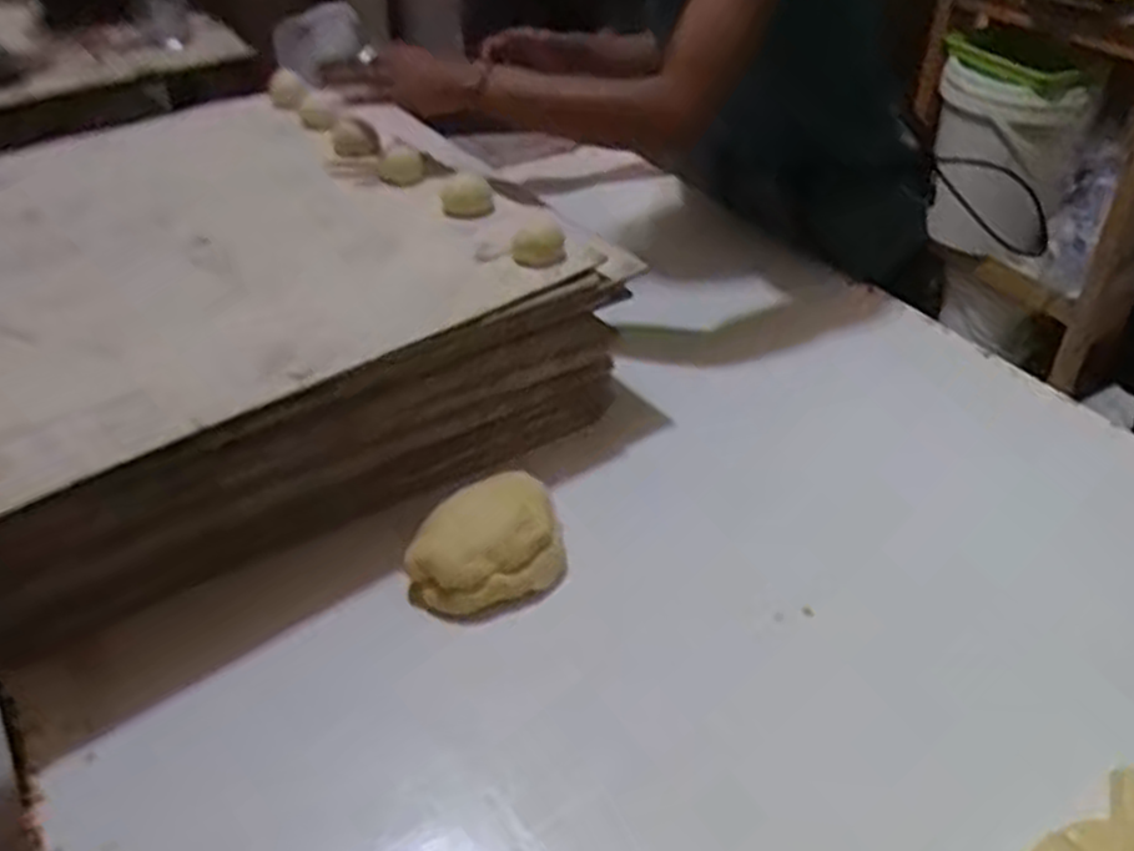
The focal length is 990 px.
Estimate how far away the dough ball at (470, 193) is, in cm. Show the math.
Edges: (439, 197), (494, 197)
Physical size: about 5.4 cm
Size in the image = 494 - 439 = 55 px
Distance from the camera = focal length * physical size / size in the image = 990 * 5.4 / 55 = 97.2 cm
